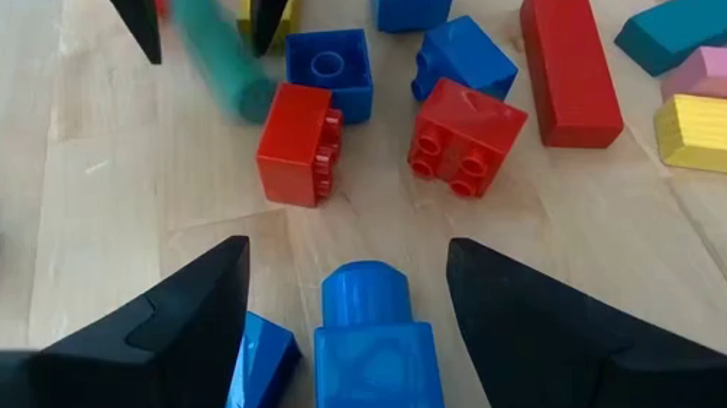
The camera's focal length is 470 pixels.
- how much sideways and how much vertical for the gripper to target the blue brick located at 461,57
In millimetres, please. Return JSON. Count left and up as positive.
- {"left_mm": -43, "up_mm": 41}
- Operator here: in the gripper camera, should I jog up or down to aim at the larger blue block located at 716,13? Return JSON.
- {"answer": "up"}
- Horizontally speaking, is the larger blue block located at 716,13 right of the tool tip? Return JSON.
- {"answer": true}
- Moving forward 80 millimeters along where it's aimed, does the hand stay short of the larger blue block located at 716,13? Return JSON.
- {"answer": true}
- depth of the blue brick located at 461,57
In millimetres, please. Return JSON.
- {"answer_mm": 166}
